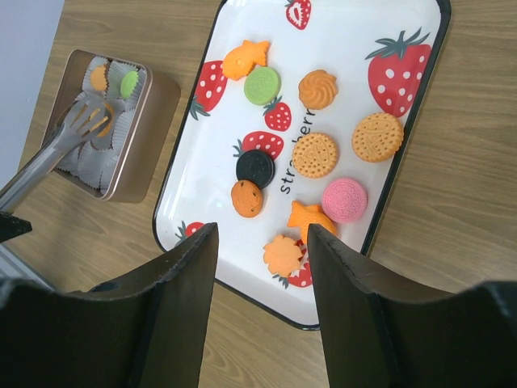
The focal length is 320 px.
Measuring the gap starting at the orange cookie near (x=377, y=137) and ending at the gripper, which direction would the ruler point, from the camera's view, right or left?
left
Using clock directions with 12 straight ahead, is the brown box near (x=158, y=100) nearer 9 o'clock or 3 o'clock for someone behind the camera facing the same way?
9 o'clock
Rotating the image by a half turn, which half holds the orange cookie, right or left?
left
